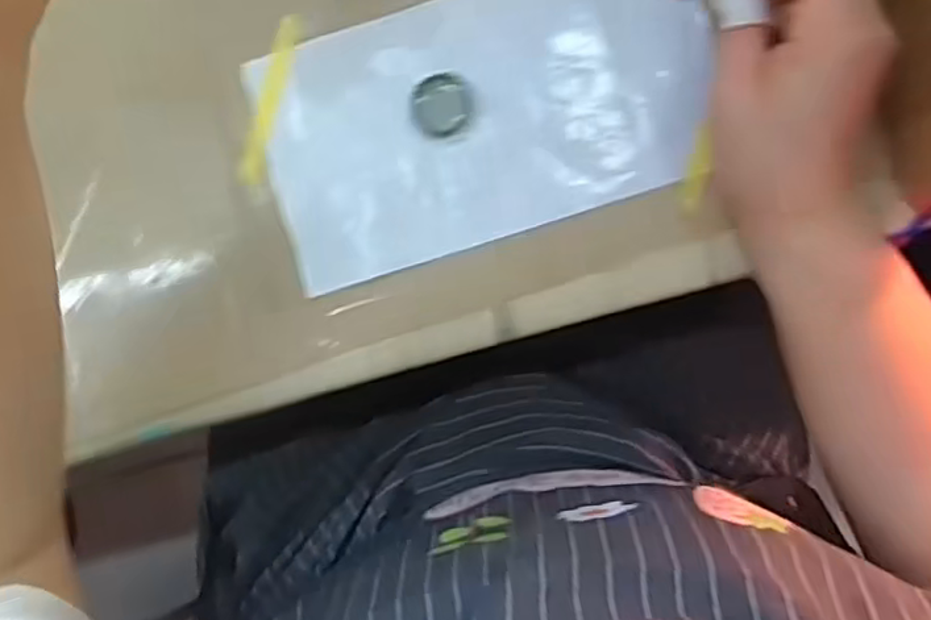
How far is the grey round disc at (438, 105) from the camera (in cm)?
39.5
